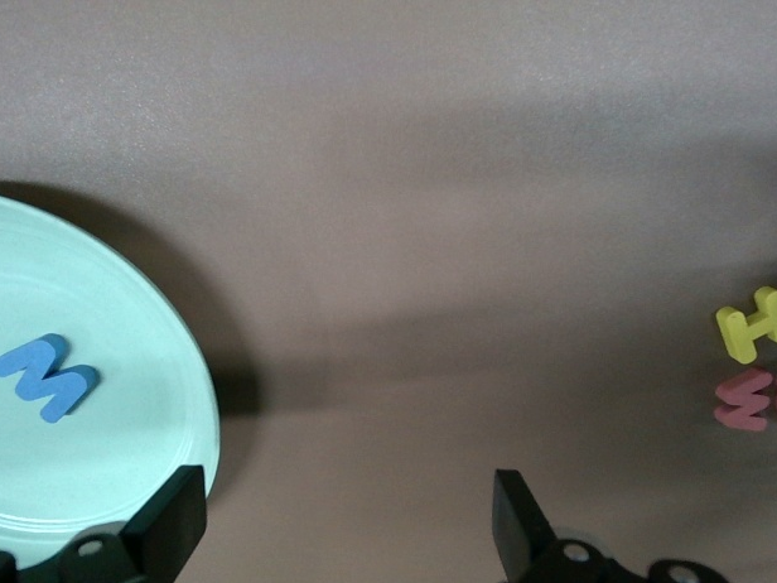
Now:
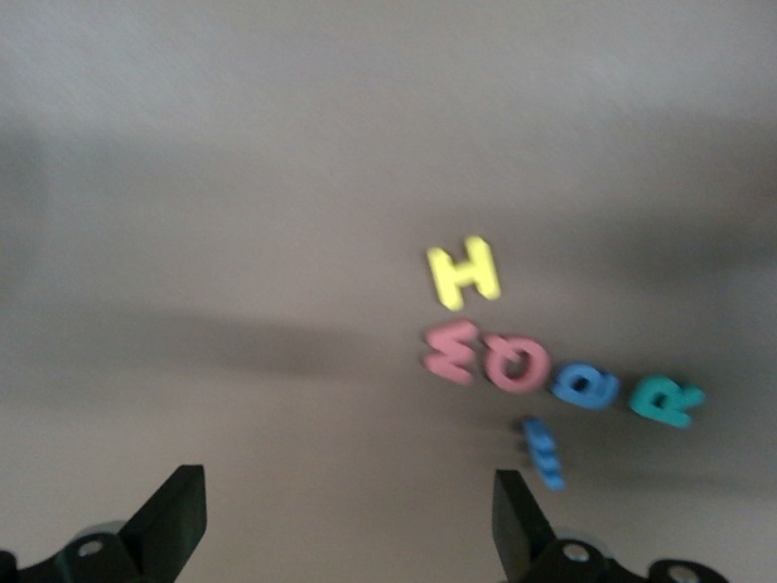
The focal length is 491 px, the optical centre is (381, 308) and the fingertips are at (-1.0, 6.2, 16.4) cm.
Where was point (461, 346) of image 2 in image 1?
[755, 395]
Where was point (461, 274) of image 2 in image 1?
[753, 328]
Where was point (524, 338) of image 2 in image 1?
out of view
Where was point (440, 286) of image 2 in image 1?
[731, 343]
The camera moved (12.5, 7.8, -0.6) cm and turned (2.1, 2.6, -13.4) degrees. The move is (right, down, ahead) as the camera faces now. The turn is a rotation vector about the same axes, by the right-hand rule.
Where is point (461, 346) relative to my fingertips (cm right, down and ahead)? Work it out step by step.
In image 1: (755, 395)
Lens distortion: small
Corrected for the turn = (755, 395) rotated by (-2.1, -2.6, 13.4) degrees = (693, 491)
Parallax in x = 693 - 461 = 232 px
Pixels from centre = 693 - 381 = 312 px
Depth = (focal length * move right - pixels from centre * move ahead) / parallax = (491 * 12.5 - 312 * (-0.6)) / 232 = (6137.5 - (-187.2)) / 232 = 6324.7 / 232 = 27.3 cm
Right of the camera = (x - centre x) * depth / focal length = (461 - 381) * 27.3 / 491 = 4.4 cm
Down from the camera = (y - centre y) * depth / focal length = (346 - 308) * 27.3 / 491 = 2.1 cm
From the fingertips = (right, down, depth) - fingertips = (4.4, 2.1, 27.3) - (-1.0, 6.2, 16.4) = (5.4, -4.1, 10.9) cm
Between the fingers? no
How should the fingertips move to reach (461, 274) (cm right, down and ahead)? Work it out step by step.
In image 1: (753, 328)
Lens distortion: small
Corrected for the turn = (753, 328) rotated by (-2.1, -2.6, 13.4) degrees = (705, 426)
Parallax in x = 705 - 461 = 244 px
Pixels from centre = 705 - 381 = 324 px
Depth = (focal length * move right - pixels from centre * move ahead) / parallax = (491 * 12.5 - 324 * (-0.6)) / 244 = (6137.5 - (-194.4)) / 244 = 6331.9 / 244 = 26.0 cm
Right of the camera = (x - centre x) * depth / focal length = (461 - 381) * 26.0 / 491 = 4.2 cm
Down from the camera = (y - centre y) * depth / focal length = (274 - 308) * 26.0 / 491 = -1.8 cm
From the fingertips = (right, down, depth) - fingertips = (4.2, -1.8, 26.0) - (-1.0, 6.2, 16.4) = (5.2, -8.0, 9.6) cm
Between the fingers? no
